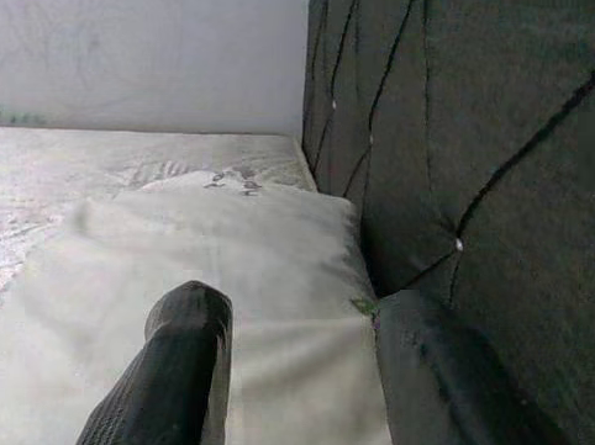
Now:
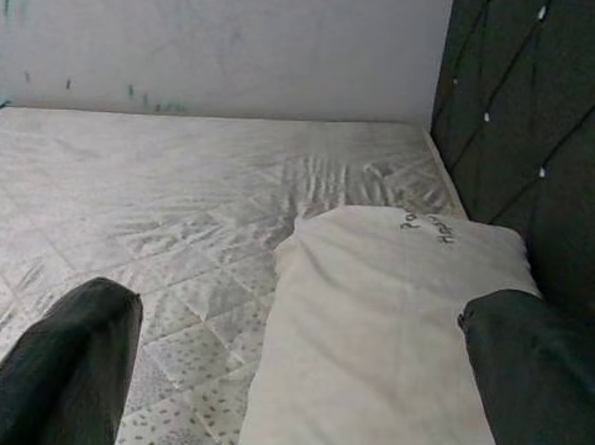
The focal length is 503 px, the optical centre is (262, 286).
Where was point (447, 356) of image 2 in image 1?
hidden
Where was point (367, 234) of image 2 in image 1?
[159, 193]
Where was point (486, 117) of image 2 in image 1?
[334, 104]
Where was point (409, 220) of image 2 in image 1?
[215, 180]
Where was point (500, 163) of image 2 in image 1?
[342, 142]
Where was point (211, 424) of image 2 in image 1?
out of view
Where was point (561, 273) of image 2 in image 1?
[387, 233]
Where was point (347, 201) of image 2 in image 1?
hidden
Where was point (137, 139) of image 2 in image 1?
out of view
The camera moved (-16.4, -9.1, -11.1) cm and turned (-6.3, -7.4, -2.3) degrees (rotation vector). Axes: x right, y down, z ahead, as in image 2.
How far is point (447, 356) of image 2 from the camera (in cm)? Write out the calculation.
In image 1: hidden, so can't triangulate
Estimated depth ≈ 43.7 cm
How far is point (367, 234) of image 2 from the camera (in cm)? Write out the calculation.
In image 1: (159, 193)
Lens distortion: small
With the camera's turn undone = (159, 193) rotated by (6.3, 7.4, 2.3) degrees = (228, 134)
Disparity in x = 228 − 367 = -139 px
Pixels from centre = 228 − 262 = -34 px
Depth = (focal length × move right − pixels from centre × move ahead) ÷ disparity = (503 × (-16.4) − (-34) × (-11.1)) ÷ (-139) = (-8249.2 − 377.4) ÷ (-139) = -8626.6 ÷ (-139) = 62.1 cm
